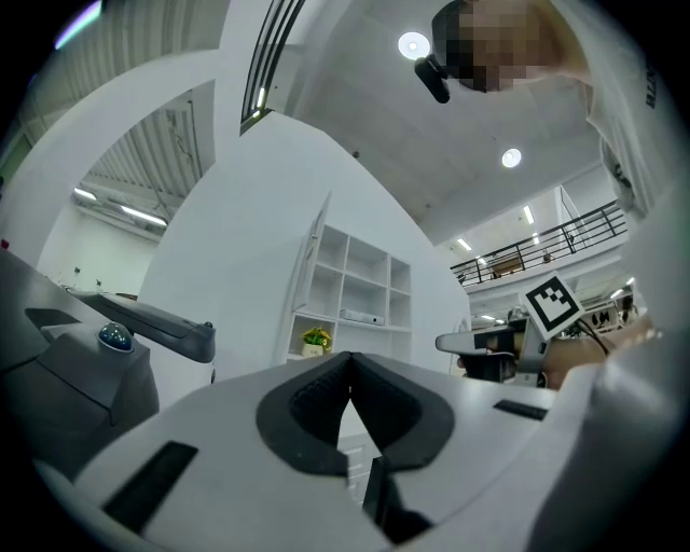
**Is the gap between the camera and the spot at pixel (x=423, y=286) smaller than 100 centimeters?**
nope

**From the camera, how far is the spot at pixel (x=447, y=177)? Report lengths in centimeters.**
about 439.7 centimeters

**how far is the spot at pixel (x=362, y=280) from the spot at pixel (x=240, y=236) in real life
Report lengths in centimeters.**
about 97.4 centimeters

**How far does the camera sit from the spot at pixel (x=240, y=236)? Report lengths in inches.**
about 42.3 inches

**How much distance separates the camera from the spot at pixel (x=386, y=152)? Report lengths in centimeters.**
about 420.5 centimeters

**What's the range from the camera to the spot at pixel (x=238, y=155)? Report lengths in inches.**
about 47.4 inches

